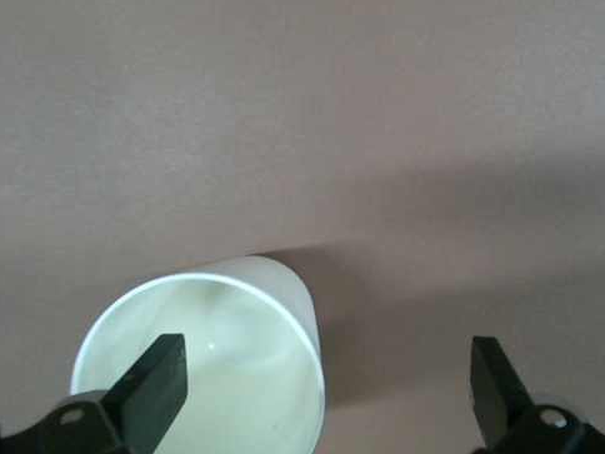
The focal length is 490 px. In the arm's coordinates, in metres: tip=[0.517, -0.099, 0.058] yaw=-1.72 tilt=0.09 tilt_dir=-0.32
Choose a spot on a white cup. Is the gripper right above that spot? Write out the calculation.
White cup: at (250, 418)
Spot straight below the gripper: (328, 363)
Error right in the image ≈ -0.033 m
Error up in the image ≈ -0.031 m
Image right, in the arm's axes = (cos(yaw), sin(yaw)) = (cos(-1.72), sin(-1.72)) = (-0.149, -0.989)
Image up, in the arm's axes = (-sin(yaw), cos(yaw)) = (0.989, -0.149)
Move = error right · image right + error up · image up = -0.033 · (-0.149, -0.989) + (-0.031) · (0.989, -0.149) = (-0.026, 0.037) m
Target = tip + move = (0.517, -0.099) + (-0.026, 0.037) = (0.491, -0.062) m
Distance to move = √((-0.026)² + 0.037²) = 0.045 m
Lined up (within 0.02 m)? 0.045 ≥ 0.02, so no
